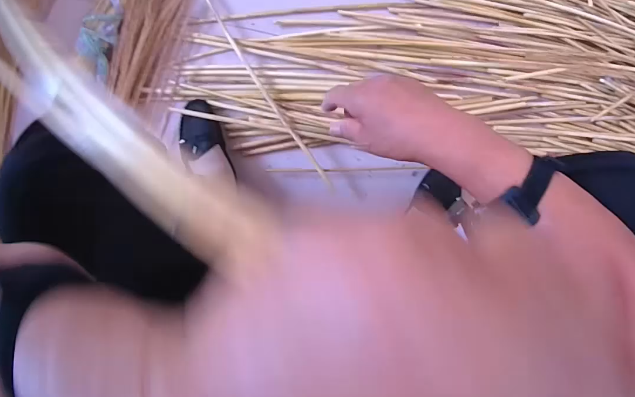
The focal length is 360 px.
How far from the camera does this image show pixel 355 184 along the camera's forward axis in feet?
2.124

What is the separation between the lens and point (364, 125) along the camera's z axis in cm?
30.5

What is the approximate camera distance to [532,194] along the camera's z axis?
0.244 metres

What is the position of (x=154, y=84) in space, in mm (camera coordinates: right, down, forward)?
(-317, -195, 607)

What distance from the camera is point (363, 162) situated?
629 mm

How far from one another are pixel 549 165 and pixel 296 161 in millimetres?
441

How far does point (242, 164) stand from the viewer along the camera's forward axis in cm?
64.9

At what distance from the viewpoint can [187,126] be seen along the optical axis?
0.612 m

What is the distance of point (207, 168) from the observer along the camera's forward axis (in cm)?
62.1

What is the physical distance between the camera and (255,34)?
58.0 centimetres

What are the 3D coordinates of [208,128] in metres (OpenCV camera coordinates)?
(-0.198, -0.115, 0.612)

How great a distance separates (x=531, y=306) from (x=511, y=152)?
19.4cm

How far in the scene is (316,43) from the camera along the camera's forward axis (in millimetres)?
576

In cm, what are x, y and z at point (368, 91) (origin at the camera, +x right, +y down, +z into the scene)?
(4.3, -9.2, 30.0)
